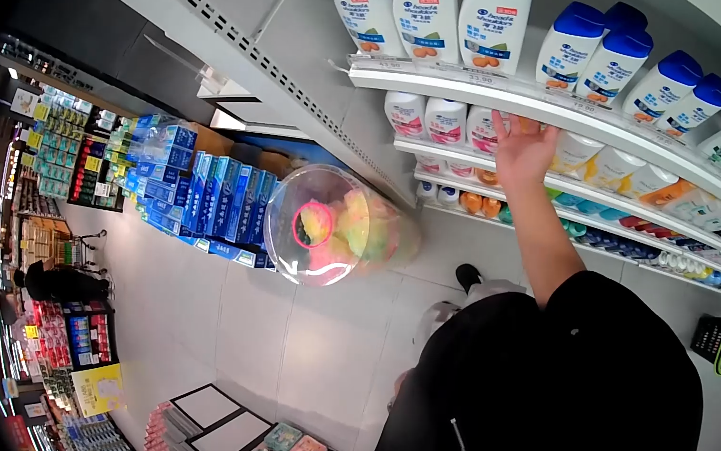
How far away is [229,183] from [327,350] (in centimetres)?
111.2

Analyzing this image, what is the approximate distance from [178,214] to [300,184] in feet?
1.386

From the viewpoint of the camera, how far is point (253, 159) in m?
1.003

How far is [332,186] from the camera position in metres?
1.133

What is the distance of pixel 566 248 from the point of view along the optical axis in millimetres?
337

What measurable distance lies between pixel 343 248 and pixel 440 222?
684 mm

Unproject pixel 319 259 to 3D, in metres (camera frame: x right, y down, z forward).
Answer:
(-0.116, 0.093, 0.812)

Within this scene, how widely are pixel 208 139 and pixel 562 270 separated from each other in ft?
3.049

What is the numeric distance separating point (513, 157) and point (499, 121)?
0.270 feet

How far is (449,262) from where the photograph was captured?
53.22 inches

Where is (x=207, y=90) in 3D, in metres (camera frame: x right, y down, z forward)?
(-0.381, -0.316, 0.582)

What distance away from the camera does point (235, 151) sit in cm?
93.1

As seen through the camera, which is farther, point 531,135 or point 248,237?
point 248,237

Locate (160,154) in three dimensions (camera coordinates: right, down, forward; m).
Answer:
(-0.577, -0.194, 0.671)

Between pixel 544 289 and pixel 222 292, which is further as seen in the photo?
pixel 222 292

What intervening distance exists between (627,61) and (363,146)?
60.4 centimetres

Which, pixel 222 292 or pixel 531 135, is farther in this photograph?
pixel 222 292

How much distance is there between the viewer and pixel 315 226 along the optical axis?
0.872 m

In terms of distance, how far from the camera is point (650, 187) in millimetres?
387

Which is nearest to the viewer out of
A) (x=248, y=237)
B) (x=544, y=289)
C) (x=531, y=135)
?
(x=544, y=289)

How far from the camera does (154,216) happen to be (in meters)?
0.793

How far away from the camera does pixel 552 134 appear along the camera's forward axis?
0.345 meters

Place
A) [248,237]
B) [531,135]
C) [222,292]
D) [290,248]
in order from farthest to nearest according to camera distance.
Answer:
[222,292]
[290,248]
[248,237]
[531,135]
